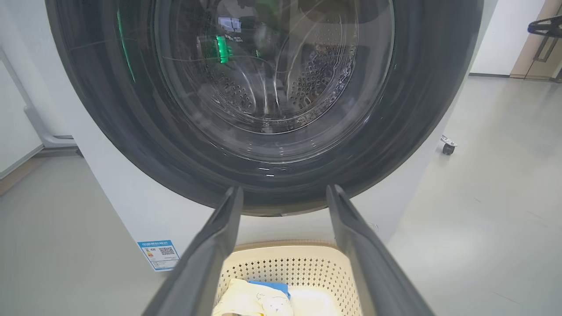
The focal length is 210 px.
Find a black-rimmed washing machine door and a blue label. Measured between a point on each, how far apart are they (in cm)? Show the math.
Black-rimmed washing machine door: at (132, 131), depth ≈ 27.8 cm
Blue label: at (159, 253), depth ≈ 46.2 cm
Gap across the image ≈ 24.1 cm
Depth gap = 46.2 − 27.8 = 18.4 cm
Distance = √(gap across the image² + depth gap²) = √(24.1² + 18.4²) = 30.3 cm
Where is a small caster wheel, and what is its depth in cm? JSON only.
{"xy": [447, 147], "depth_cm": 104.5}
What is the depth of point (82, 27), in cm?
21.0
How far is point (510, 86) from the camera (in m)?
2.44
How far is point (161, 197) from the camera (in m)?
0.38
